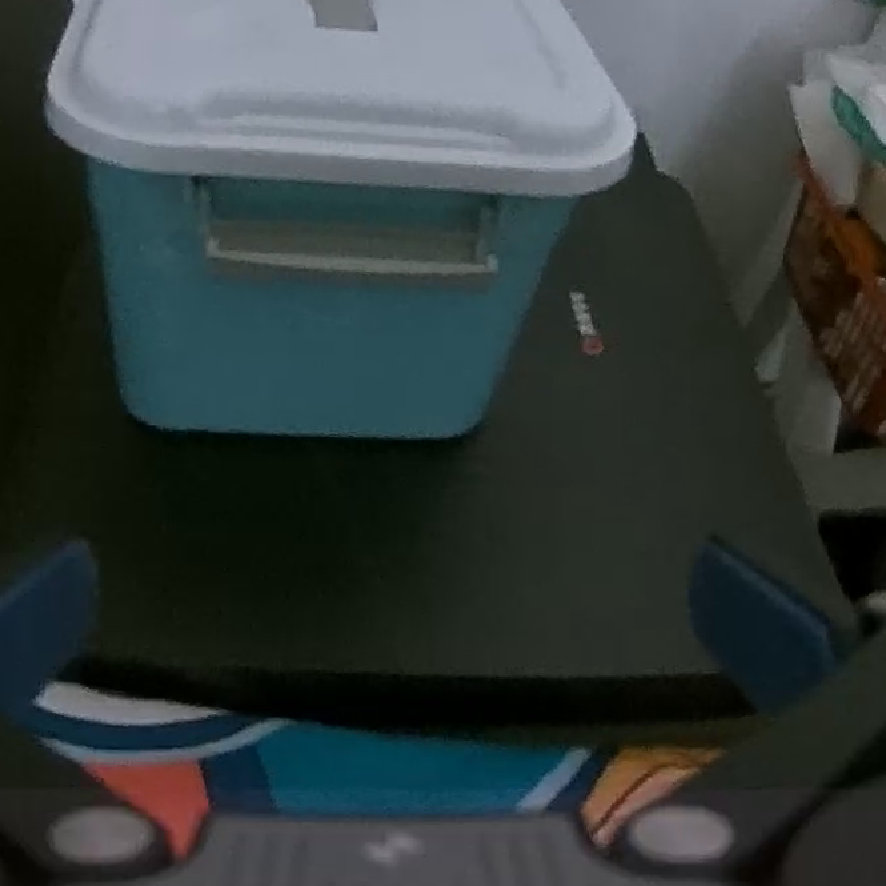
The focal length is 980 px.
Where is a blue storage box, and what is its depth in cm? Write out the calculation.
Pixel: (336, 107)
Opposite edges: (76, 146), (622, 170)
Span in pixels = √((622 - 76)² + (170 - 146)²) = 547 px
Real span ≈ 16.9 cm
Distance from the camera = focal length · real span / span in pixels = 980 · 16.9 / 547 = 30.3 cm
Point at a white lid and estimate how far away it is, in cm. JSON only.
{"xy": [448, 71], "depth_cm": 31.6}
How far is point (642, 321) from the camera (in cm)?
47.8
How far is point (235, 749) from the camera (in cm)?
28.7
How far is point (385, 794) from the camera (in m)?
0.279
